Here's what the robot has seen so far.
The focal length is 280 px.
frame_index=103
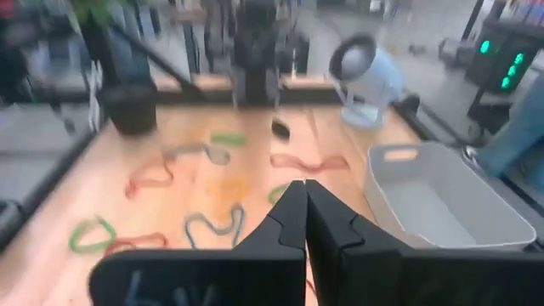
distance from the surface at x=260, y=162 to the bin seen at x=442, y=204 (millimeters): 321
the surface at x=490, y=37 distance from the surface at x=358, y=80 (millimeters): 3041
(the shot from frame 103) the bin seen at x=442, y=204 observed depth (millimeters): 454
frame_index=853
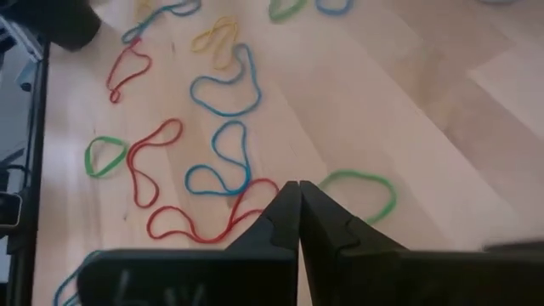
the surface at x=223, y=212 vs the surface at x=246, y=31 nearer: surface at x=223, y=212
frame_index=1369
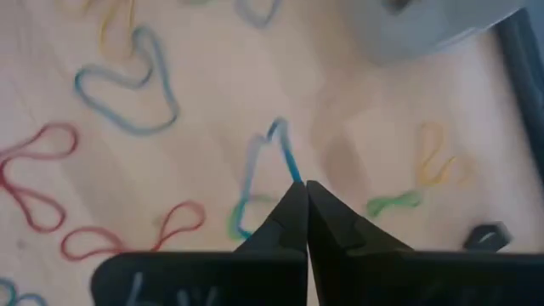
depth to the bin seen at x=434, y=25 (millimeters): 337
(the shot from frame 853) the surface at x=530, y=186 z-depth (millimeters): 184
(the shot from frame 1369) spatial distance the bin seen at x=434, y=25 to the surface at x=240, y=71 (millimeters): 248
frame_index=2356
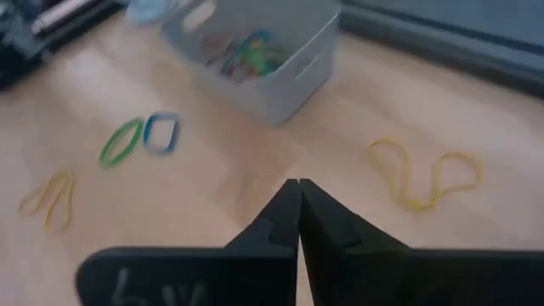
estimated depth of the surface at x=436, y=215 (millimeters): 236
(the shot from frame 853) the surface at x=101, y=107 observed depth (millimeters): 376
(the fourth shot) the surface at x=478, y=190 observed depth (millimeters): 240
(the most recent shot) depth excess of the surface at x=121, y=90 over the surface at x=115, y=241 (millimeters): 144
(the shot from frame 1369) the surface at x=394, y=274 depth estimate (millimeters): 40
